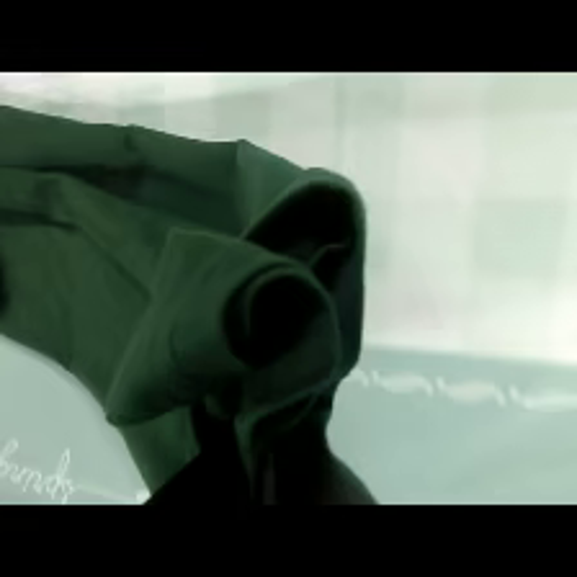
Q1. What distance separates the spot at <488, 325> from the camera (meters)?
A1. 0.288 m

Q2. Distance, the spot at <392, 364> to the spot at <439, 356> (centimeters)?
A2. 2.5 cm

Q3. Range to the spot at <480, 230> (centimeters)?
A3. 28.5 cm

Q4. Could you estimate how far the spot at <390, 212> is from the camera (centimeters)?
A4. 30.7 cm

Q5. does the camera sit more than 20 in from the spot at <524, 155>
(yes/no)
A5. No

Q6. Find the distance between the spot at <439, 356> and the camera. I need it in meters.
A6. 0.302 m

